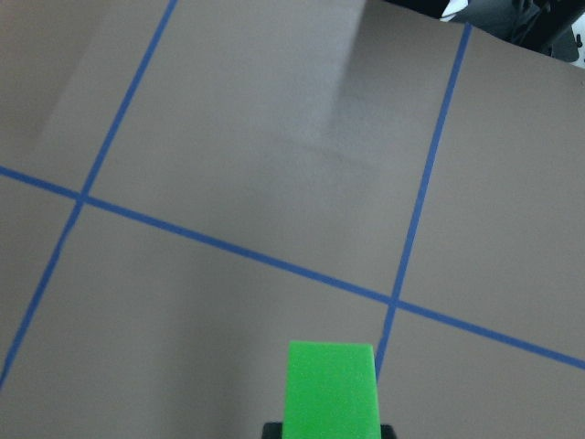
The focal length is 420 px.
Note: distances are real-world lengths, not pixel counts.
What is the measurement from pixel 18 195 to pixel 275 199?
31.2 cm

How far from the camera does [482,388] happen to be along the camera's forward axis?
0.501 m

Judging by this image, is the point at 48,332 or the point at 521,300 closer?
the point at 48,332

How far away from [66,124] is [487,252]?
1.832 feet

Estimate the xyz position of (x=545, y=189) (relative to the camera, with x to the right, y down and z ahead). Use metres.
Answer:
(0.334, -0.038, 0.561)

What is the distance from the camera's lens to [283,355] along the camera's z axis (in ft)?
1.620

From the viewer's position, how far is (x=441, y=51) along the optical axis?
23.38 inches

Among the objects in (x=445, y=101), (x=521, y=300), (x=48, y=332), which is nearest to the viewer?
(x=48, y=332)

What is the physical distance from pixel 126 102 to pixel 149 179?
10.9 cm

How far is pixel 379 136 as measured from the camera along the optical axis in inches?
22.06

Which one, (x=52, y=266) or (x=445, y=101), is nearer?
(x=52, y=266)

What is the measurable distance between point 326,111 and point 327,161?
70 mm

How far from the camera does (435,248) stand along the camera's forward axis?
0.533m

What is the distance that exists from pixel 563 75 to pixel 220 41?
1.592 ft

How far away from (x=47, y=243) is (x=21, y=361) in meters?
0.135

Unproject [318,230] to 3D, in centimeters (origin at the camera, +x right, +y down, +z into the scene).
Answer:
(3.1, 1.5, 52.8)

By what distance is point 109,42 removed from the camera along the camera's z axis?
56.3 cm

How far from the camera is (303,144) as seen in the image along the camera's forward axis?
0.551 meters

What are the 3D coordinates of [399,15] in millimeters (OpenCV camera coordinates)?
(151, -289, 602)

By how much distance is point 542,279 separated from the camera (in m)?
0.534

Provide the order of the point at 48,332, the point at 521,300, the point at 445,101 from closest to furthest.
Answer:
1. the point at 48,332
2. the point at 521,300
3. the point at 445,101

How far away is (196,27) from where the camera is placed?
576 millimetres

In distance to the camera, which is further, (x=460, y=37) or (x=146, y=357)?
(x=460, y=37)
